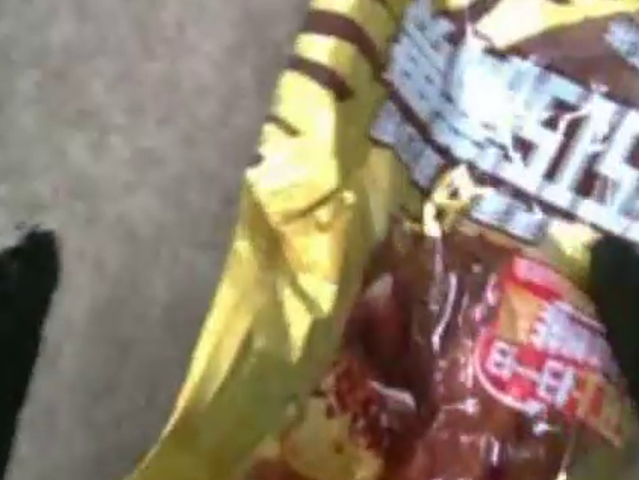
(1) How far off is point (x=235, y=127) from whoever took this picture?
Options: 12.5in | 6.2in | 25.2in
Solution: 6.2in
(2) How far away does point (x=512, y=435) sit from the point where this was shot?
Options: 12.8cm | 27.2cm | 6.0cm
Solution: 12.8cm
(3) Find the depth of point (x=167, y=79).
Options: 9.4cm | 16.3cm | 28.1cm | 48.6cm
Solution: 16.3cm
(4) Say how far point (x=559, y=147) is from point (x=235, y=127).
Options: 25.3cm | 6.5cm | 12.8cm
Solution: 6.5cm
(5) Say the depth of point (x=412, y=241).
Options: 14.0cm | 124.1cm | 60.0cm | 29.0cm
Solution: 14.0cm
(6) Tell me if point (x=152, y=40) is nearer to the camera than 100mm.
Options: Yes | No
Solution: No
